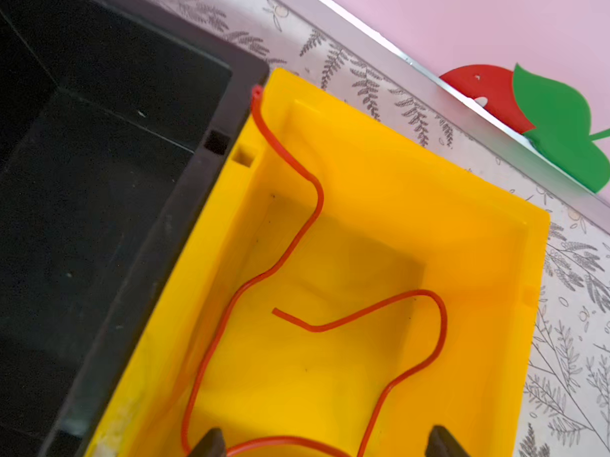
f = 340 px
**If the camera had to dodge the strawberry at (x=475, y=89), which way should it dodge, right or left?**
left

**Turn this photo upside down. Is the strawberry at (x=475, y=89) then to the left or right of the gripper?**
left

